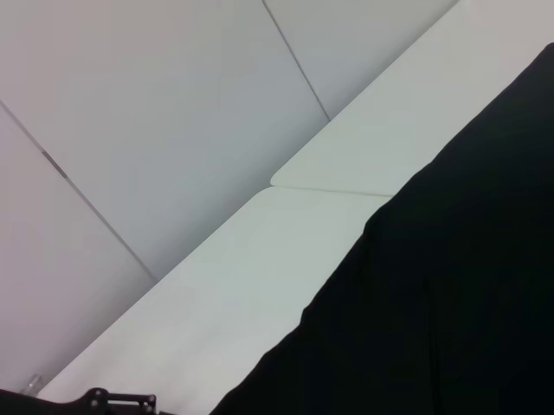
The depth of the pale wall at (131, 104) is 29.3 in.
The spot at pixel (375, 251) has a depth from the camera of 20.0 in.
The distance of the pale wall at (131, 104) from the spot at pixel (241, 276) is about 12.1 in.
The camera sees the spot at pixel (478, 126) at a depth of 23.4 in.
